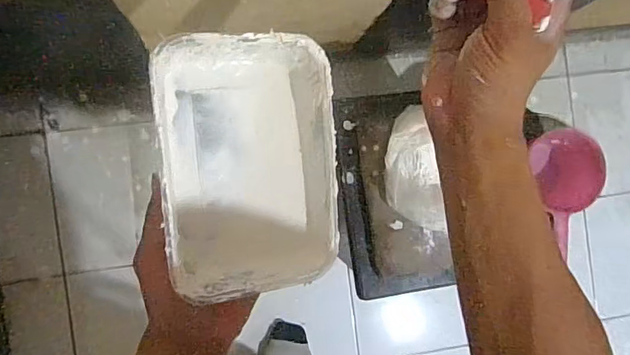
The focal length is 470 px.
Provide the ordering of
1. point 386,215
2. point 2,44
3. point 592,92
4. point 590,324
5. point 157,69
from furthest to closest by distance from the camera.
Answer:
point 592,92 → point 2,44 → point 386,215 → point 590,324 → point 157,69

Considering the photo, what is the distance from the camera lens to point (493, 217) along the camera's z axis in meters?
0.306

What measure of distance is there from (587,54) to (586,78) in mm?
56

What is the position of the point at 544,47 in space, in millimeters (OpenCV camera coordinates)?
(139, -78, 286)

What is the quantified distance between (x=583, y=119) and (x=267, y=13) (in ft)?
2.650

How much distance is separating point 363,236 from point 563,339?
38.9 cm

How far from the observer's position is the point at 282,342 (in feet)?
3.328

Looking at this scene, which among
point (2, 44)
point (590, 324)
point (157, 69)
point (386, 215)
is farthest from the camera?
point (2, 44)

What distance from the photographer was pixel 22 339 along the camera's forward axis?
91.1cm

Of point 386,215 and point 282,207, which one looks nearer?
point 282,207

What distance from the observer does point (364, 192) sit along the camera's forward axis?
67.8 cm

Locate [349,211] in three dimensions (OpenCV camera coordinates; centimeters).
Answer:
(5.1, 5.0, 69.3)

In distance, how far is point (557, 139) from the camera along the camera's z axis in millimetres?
790

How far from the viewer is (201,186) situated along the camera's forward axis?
33.7 cm

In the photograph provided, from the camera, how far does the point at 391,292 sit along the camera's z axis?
669 millimetres

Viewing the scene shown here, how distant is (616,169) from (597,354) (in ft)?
3.258

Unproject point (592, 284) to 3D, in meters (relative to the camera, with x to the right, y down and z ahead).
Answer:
(0.659, 0.254, 1.125)

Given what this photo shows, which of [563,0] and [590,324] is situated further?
[590,324]

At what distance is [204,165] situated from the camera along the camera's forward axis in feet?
1.107

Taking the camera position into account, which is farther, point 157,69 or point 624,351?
point 624,351

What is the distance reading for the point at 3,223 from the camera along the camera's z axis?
2.987 ft

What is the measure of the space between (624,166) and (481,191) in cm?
103.9

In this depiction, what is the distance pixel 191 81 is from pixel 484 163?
20.5 cm
